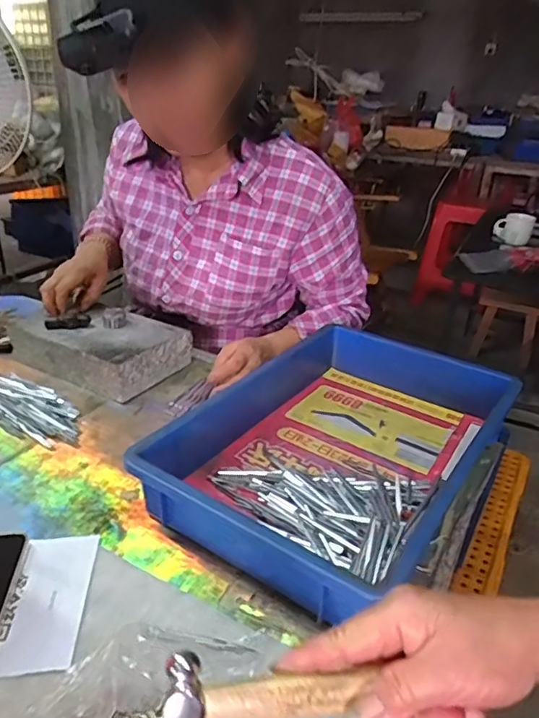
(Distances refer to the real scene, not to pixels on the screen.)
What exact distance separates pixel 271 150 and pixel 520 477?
0.747 meters

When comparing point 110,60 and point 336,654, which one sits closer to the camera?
point 336,654

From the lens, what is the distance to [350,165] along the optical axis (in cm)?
246.8

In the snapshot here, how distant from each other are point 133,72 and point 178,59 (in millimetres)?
58

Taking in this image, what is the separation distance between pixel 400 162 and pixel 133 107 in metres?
2.085

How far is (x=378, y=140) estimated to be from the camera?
2.448 meters

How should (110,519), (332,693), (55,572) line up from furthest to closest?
1. (110,519)
2. (55,572)
3. (332,693)

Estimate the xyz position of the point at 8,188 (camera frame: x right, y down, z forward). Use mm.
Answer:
(-777, -508, 1662)

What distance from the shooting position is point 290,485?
1.962 ft

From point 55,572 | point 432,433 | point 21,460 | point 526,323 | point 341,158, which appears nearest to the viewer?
point 55,572

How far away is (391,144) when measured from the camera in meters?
2.509

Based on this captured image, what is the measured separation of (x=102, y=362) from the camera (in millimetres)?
750

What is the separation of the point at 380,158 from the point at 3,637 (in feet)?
8.123

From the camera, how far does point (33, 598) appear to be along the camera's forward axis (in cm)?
48.4

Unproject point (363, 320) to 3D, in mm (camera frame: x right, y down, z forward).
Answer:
(159, -66, 949)

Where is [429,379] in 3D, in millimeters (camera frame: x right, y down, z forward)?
(224, 29, 781)

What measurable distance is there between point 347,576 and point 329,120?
2145 mm

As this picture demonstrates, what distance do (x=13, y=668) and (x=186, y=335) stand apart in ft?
1.671

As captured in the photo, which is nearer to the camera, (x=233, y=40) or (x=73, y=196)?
(x=233, y=40)

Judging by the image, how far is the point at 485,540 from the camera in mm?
933

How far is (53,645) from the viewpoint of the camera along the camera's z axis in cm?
44.5

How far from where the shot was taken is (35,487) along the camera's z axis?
607 millimetres

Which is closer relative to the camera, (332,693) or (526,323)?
(332,693)
